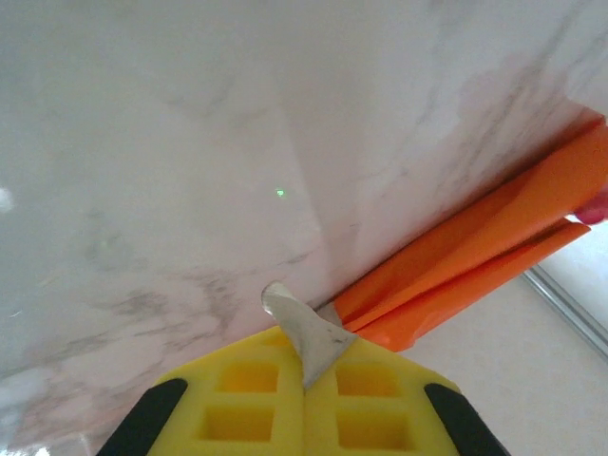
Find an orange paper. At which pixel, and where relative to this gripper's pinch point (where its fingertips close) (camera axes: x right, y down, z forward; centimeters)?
(475, 256), offset (13.0, -0.6, 18.5)

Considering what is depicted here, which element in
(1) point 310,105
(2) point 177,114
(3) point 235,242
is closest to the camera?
(2) point 177,114

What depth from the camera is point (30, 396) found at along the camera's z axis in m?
0.15

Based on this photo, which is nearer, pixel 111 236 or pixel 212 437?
pixel 212 437

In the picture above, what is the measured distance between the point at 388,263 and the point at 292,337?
235 millimetres

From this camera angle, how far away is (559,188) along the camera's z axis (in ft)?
0.91

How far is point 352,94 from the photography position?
0.391 feet

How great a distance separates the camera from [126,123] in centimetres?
8.2

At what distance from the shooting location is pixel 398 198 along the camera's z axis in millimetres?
213

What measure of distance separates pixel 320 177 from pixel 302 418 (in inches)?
4.08

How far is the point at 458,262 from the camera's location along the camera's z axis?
0.28 m

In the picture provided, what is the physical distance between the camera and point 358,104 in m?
0.12

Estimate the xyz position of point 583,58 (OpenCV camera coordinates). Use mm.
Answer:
(160, -96, 210)

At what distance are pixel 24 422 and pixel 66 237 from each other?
0.407 feet

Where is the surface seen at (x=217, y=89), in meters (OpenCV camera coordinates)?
(-0.021, -0.033, 0.089)

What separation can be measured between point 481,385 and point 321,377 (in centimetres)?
83.2

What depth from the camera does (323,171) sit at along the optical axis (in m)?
0.14

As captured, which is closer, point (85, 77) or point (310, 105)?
point (85, 77)
